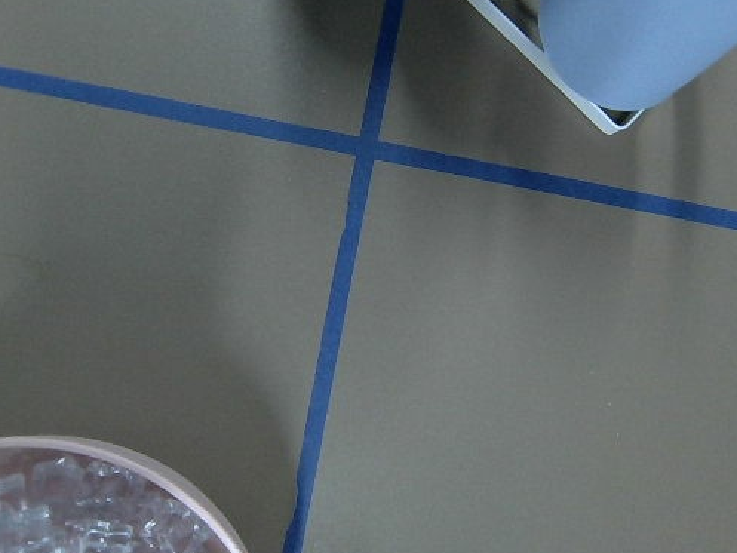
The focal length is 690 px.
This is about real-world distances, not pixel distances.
The straight-line distance between point 27,106 and point 527,15 is 263 mm.
Point 131,218 lies at a distance from point 372,209 of about 126 mm.
In camera coordinates, point 166,186 has a depth of 356 mm.
Looking at point 372,209 and point 100,498, the one further back is point 372,209.
A straight line from point 100,498 to point 166,186 would be 158 mm long.
Point 527,15 sits 364 mm from the camera.
